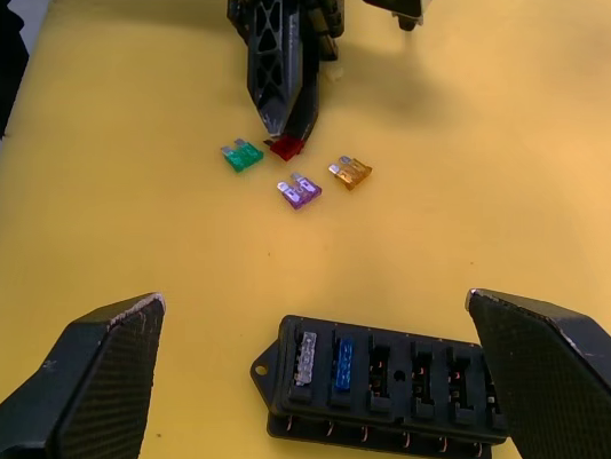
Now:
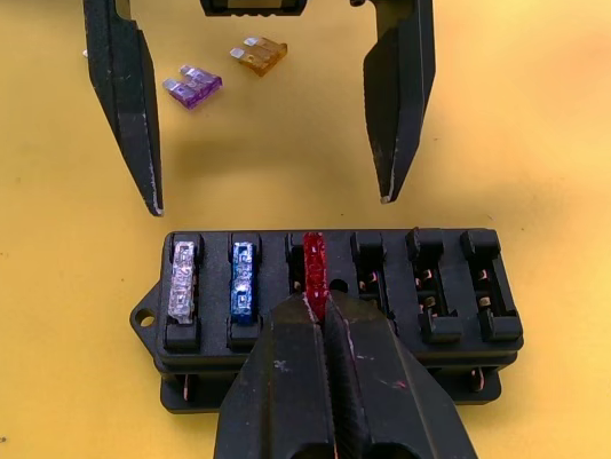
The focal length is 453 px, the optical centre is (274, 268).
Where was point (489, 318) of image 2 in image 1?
[492, 414]
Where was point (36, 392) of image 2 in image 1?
[181, 406]
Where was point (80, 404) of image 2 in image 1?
[210, 420]
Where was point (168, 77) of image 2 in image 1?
[282, 180]
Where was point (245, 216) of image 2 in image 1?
[329, 302]
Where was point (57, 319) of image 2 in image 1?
[197, 357]
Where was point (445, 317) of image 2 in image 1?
[465, 409]
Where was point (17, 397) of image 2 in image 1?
[169, 408]
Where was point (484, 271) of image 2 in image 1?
[492, 379]
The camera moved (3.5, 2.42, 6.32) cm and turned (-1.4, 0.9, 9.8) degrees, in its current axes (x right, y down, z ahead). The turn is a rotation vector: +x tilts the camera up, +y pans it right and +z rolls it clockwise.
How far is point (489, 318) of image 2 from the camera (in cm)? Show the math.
In image 1: (492, 414)
Lens distortion: small
Without the rotation = (492, 414) rotated by (1.4, -0.9, -9.8) degrees = (502, 363)
Parallax in y = 363 − 318 = 45 px
Pixels from centre = 363 − 268 = 95 px
Depth = (focal length × move down − pixels from centre × move ahead) / parallax = (453 × 2.42 − 95 × 6.32) / 45 = (1096.26 − 600.4) / 45 = 495.86 / 45 = 11.0 cm
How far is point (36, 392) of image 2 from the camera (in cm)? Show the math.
In image 1: (181, 406)
Lens distortion: small
Without the rotation = (181, 406) rotated by (1.4, -0.9, -9.8) degrees = (198, 409)
Parallax in x = 198 − 36 = 162 px
Pixels from centre = 198 − 274 = -76 px
Depth = (focal length × move right − pixels from centre × move ahead) / parallax = (453 × 3.5 − (-76) × 6.32) / 162 = (1585.5 − (-480.32)) / 162 = 2065.82 / 162 = 12.8 cm
